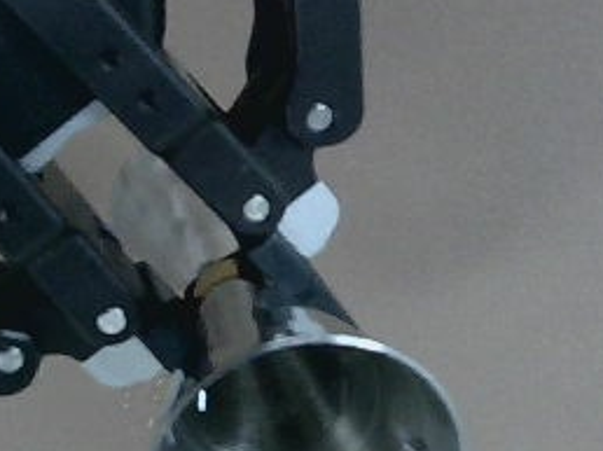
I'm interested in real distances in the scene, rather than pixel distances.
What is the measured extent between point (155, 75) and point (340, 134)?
0.034m

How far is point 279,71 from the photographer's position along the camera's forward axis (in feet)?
0.568

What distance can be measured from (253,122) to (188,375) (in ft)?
0.142

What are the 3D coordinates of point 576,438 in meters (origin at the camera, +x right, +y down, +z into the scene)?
(0.084, 0.065, 0.337)

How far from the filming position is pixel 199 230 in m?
0.205

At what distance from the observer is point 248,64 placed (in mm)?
187

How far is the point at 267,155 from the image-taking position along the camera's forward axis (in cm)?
17.5

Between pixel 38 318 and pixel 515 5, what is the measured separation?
0.207 metres

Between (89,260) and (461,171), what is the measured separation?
0.186m

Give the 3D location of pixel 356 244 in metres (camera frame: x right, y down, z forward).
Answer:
(0.017, 0.006, 0.333)

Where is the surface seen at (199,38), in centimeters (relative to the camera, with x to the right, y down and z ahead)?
(-3.1, -5.7, 32.9)

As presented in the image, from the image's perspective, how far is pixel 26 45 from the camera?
0.503 ft

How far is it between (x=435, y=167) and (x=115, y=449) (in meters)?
0.132

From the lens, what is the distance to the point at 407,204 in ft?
1.094

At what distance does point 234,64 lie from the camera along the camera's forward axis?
1.082 feet

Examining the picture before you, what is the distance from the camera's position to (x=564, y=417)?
33.7 centimetres

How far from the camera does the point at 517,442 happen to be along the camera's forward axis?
0.337 m

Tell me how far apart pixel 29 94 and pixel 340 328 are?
0.186ft
